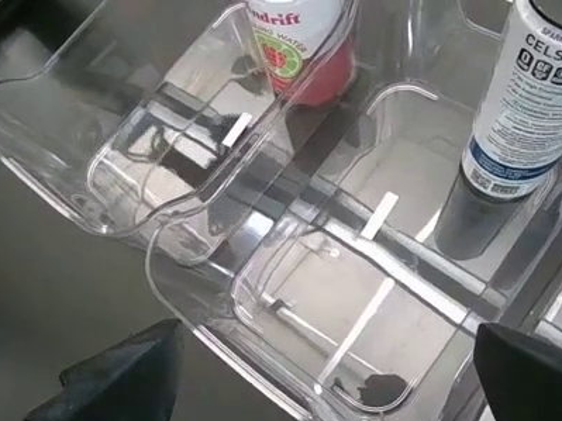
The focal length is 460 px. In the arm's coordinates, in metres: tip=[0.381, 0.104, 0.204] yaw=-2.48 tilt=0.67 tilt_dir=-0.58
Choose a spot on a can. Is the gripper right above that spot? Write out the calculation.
Can: at (293, 23)
Spot straight below the gripper: (380, 364)
Offset right in the picture ≈ -0.036 m
Offset up in the picture ≈ 0.201 m
Picture right, in the arm's axes = (cos(yaw), sin(yaw)) = (cos(-2.48), sin(-2.48)) = (-0.789, -0.614)
Picture up, in the arm's axes = (-sin(yaw), cos(yaw)) = (0.614, -0.789)
Move = offset right × picture right + offset up × picture up = -0.036 × (-0.789, -0.614) + 0.201 × (0.614, -0.789) = (0.152, -0.136) m
Target = tip + move = (0.381, 0.104) + (0.152, -0.136) = (0.533, -0.032) m
Length of the move = √(0.152² + (-0.136)²) = 0.204 m
Lined up (within 0.02 m)? 0.204 ≥ 0.02, so no
